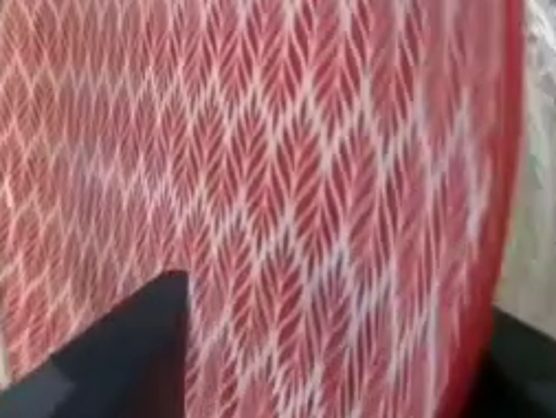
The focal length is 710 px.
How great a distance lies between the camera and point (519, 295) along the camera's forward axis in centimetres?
12.6

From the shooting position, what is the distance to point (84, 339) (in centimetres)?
7.9

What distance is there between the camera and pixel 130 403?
2.63 inches

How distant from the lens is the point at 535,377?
74 millimetres

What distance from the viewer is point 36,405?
0.210 ft

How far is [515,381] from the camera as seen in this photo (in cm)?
7.4

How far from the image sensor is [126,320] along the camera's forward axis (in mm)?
85
